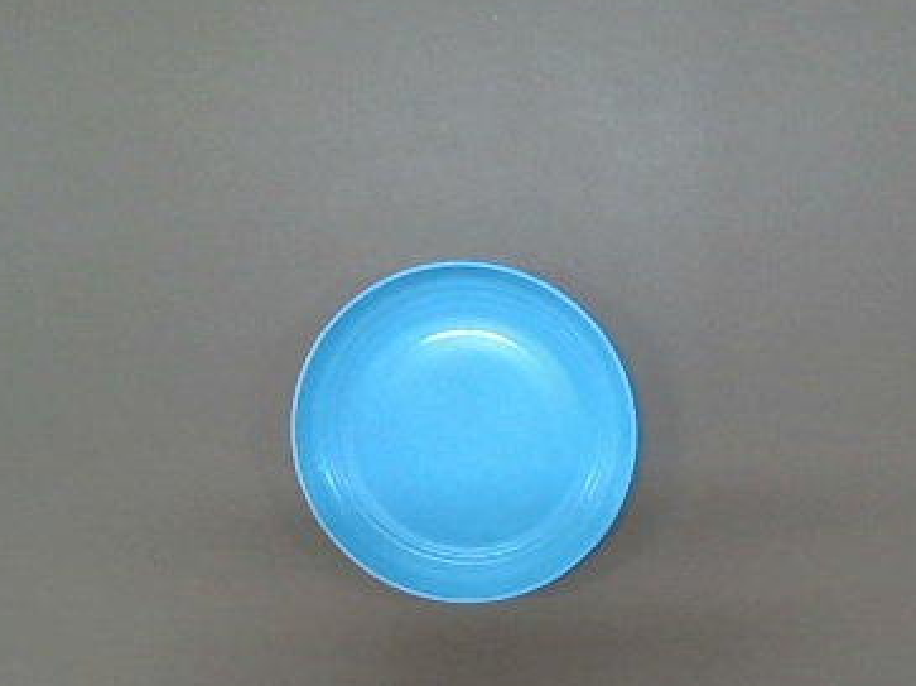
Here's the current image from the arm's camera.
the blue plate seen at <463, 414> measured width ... 19.5 cm
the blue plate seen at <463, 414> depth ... 57.4 cm
